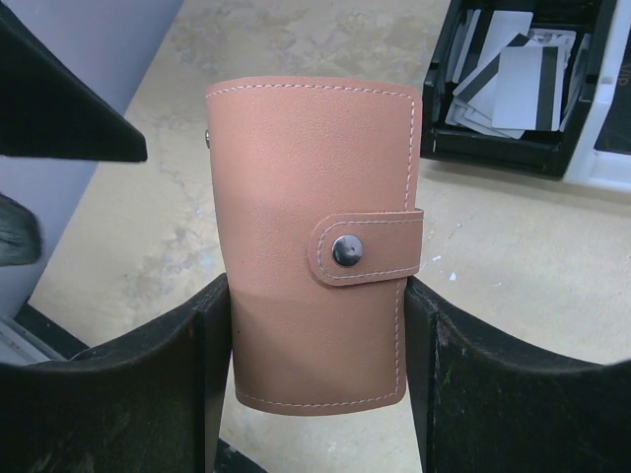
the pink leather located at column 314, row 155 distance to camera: 11 centimetres
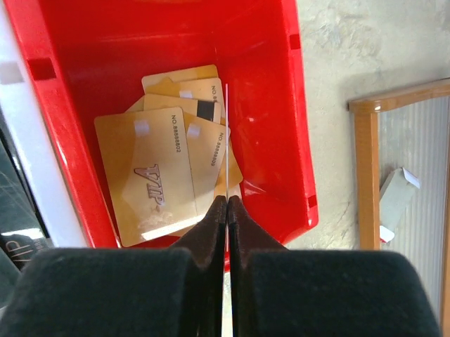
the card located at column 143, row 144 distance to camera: 17 centimetres
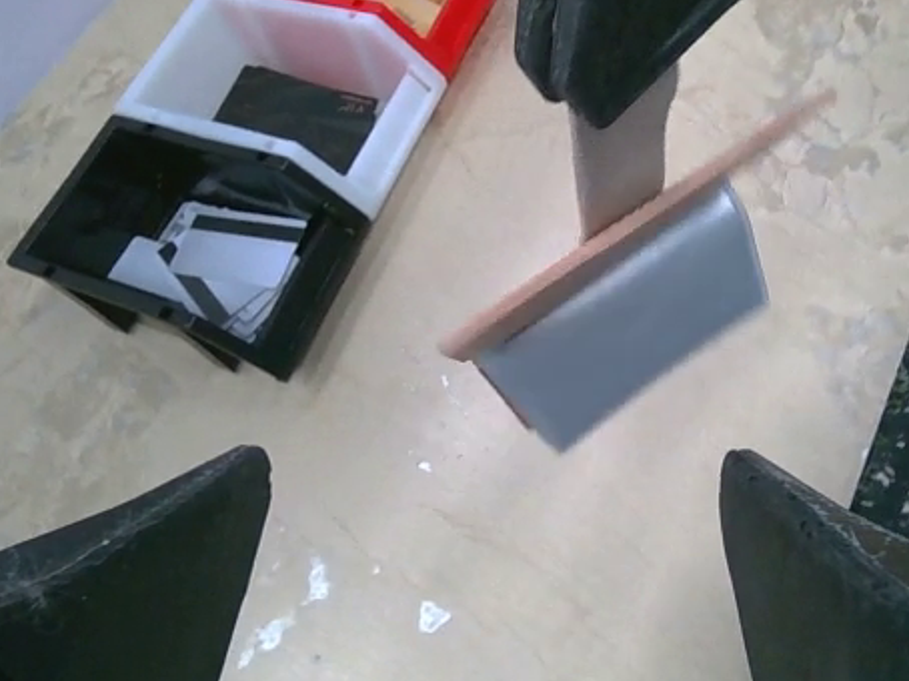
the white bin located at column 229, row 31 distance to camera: 57 centimetres
